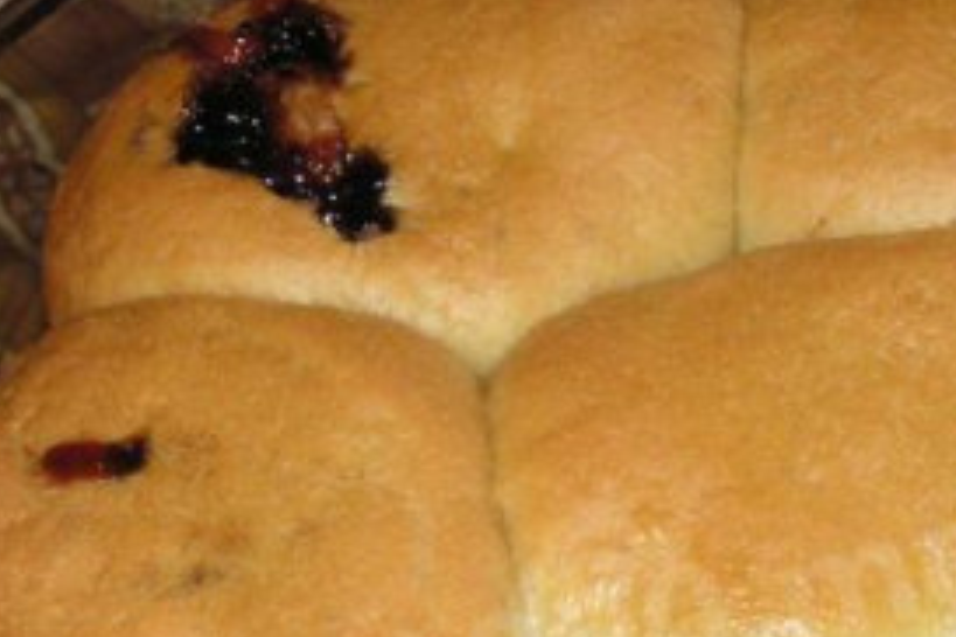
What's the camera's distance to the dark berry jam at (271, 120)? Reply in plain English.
Along the camera's viewing axis, the dark berry jam at (271, 120) is 542mm out.
